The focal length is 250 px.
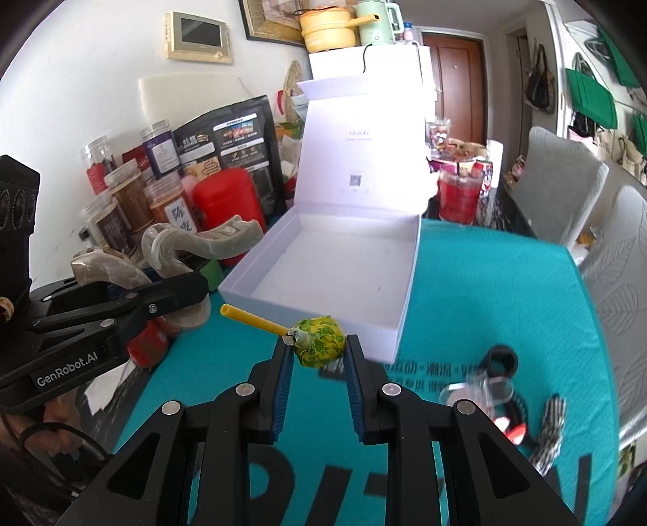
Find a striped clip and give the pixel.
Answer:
(549, 421)

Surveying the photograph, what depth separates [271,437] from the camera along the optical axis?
63 millimetres

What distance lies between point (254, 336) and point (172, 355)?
128mm

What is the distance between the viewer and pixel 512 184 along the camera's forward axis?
65.11 inches

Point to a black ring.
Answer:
(501, 358)

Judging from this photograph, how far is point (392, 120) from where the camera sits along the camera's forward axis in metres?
0.343

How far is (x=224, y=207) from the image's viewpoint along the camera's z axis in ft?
1.121

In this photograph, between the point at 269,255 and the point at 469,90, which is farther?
the point at 469,90

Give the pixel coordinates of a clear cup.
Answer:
(477, 392)

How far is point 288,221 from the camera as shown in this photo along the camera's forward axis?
420 millimetres

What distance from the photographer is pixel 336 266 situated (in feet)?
1.215

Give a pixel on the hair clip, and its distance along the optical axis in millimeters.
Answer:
[202, 243], 135 millimeters

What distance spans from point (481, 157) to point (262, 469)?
0.726m

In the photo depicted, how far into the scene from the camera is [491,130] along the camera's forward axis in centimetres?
240.1

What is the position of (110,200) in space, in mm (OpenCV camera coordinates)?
(-289, -105, 244)

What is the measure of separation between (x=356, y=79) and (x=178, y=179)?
328 millimetres

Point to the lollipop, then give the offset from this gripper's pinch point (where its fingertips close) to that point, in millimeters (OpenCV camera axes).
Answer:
[319,342], offset (0, -7, -22)

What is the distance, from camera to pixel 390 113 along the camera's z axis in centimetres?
34.3

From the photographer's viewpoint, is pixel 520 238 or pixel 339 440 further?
pixel 520 238

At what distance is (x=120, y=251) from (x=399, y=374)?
39.2 centimetres

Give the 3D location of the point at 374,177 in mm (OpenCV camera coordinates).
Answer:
(90, -157, 369)

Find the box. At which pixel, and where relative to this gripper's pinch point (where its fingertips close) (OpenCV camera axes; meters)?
(335, 263), offset (0.026, -0.055, 0.247)

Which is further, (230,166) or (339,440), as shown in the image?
(230,166)
